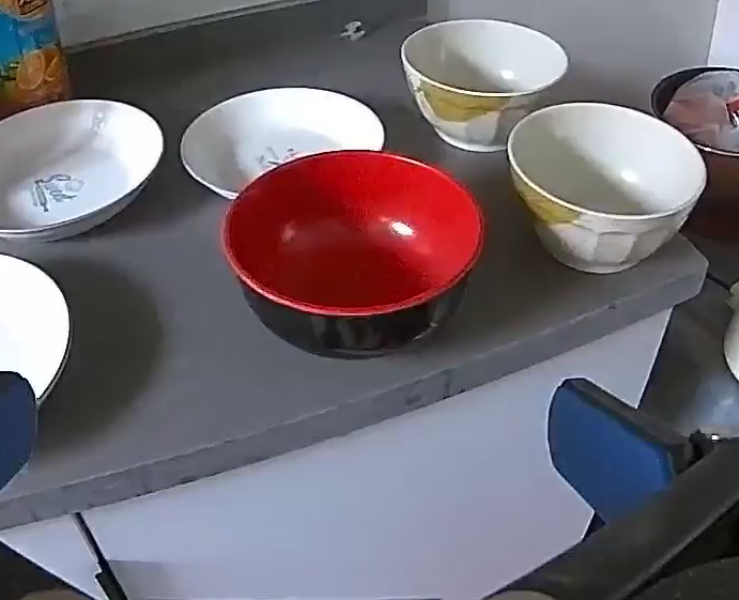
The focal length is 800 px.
Depth-wise, of the point at column 122, row 278 and the point at column 80, row 470, the nearer is the point at column 80, row 470.
The distance between the lens and the point at column 327, row 579 is sixty-six centimetres.
From the viewpoint of this photo, the point at column 389, row 395 is fifty-one centimetres away.
